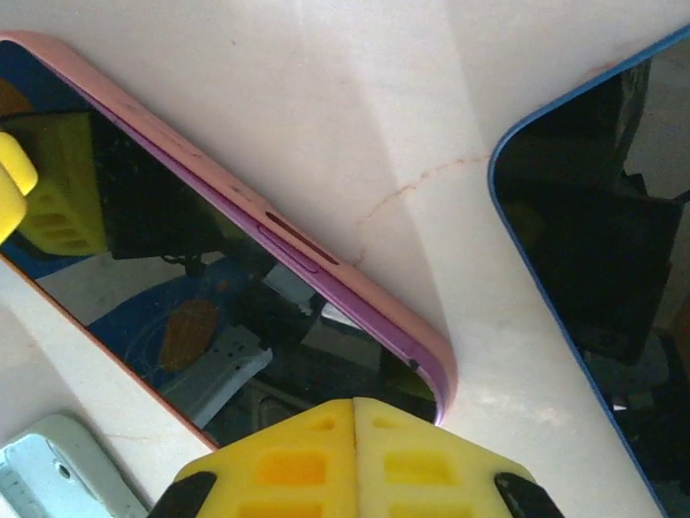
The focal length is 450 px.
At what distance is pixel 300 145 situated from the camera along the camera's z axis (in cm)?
10.7

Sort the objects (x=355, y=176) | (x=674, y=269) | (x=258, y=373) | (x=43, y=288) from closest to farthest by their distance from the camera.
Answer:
(x=674, y=269)
(x=355, y=176)
(x=258, y=373)
(x=43, y=288)

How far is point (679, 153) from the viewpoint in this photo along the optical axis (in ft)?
0.24

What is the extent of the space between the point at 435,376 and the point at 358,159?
5.2 centimetres

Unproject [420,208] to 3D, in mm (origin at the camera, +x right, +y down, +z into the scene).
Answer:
(17, -11, 102)

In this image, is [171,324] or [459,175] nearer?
[459,175]

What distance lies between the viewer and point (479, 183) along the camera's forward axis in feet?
0.31

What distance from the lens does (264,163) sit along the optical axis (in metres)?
0.11

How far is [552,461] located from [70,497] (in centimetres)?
20.2

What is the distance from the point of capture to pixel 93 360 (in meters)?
0.16

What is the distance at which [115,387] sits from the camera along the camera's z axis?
0.16 meters

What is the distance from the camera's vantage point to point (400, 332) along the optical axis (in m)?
0.10

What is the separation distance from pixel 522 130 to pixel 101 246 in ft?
0.38

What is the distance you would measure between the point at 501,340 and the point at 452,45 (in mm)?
66

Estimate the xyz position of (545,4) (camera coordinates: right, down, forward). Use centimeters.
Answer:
(3.7, -4.6, 8.1)

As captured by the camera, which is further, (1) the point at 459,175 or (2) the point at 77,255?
(2) the point at 77,255

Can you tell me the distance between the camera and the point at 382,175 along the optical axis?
0.10 metres

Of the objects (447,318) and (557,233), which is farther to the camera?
(447,318)

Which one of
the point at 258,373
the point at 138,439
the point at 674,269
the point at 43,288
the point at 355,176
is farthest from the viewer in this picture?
the point at 138,439

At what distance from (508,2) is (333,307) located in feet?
0.24

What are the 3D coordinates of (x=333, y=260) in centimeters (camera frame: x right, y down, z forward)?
(-0.3, 0.0, 10.8)

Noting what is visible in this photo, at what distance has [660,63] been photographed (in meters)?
0.07

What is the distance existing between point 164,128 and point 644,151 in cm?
10.4
